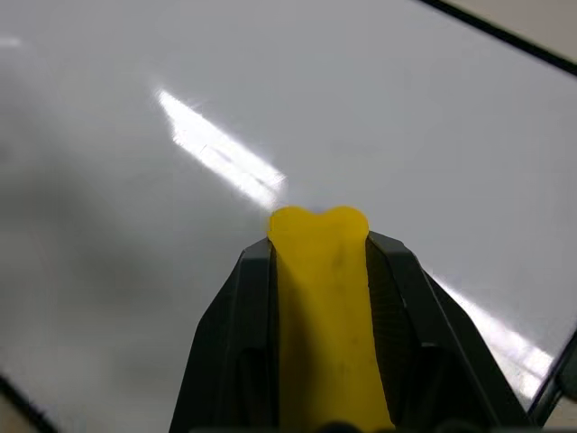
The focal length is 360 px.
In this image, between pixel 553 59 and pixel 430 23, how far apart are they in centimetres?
4.4

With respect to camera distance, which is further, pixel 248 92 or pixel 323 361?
pixel 248 92

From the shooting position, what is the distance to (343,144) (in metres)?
0.122

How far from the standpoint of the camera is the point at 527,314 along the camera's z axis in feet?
0.351

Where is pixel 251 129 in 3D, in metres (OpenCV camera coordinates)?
(-0.012, -0.030, 0.125)

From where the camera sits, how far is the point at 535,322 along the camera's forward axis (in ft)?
0.349

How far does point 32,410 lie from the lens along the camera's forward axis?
10.7 cm

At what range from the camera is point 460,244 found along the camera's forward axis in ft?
0.368

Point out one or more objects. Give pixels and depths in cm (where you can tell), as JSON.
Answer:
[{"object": "board", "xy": [406, 118]}, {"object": "eraser", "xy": [320, 299], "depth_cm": 8.9}]

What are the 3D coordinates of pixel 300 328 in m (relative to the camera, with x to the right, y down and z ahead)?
(0.004, 0.028, 0.087)

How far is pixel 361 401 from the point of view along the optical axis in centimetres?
8.1

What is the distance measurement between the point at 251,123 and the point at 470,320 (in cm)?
9.1

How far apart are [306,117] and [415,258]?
0.066 meters

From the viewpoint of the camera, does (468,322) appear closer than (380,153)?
Yes

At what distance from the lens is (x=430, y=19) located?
5.05 inches

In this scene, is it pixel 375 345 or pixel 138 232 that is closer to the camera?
pixel 375 345

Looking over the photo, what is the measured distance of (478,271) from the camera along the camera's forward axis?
0.362ft

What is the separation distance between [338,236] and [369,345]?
2.8 centimetres
